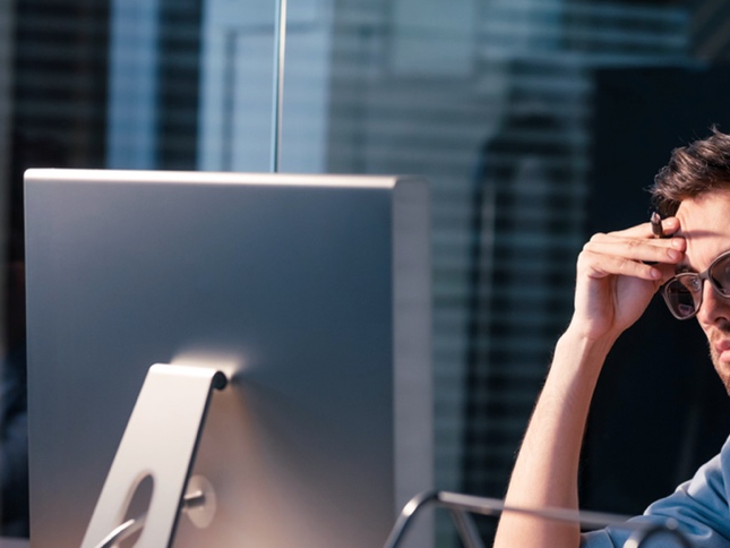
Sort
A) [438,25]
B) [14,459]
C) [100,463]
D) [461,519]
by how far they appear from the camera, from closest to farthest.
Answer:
[461,519] < [100,463] < [14,459] < [438,25]

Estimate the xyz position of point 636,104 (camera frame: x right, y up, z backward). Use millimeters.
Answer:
(624, 389, -3674)

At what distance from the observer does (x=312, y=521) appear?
138 cm

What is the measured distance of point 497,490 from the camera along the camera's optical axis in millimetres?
4085

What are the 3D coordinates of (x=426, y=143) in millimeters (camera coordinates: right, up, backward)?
(155, 331, -4049)

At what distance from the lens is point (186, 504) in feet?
4.85

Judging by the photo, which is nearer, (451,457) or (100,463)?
(100,463)

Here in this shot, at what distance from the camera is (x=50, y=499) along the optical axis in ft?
5.22

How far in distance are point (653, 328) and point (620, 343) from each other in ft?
0.27

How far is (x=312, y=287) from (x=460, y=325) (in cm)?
276

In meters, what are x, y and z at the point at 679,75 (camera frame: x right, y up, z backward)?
(0.70, 0.44, -3.56)

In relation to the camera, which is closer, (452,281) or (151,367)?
(151,367)

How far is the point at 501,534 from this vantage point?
6.39 feet

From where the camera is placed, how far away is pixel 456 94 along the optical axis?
4058 mm

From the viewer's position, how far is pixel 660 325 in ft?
11.3

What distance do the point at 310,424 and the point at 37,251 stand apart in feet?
1.18

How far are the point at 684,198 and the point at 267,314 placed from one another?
0.72 meters

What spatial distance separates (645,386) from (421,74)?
1.02 meters

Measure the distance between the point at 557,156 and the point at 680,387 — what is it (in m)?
0.86

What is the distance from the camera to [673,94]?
141 inches

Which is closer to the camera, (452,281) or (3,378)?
(3,378)

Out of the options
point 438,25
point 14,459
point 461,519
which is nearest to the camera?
point 461,519

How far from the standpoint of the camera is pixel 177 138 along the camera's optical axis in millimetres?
3513
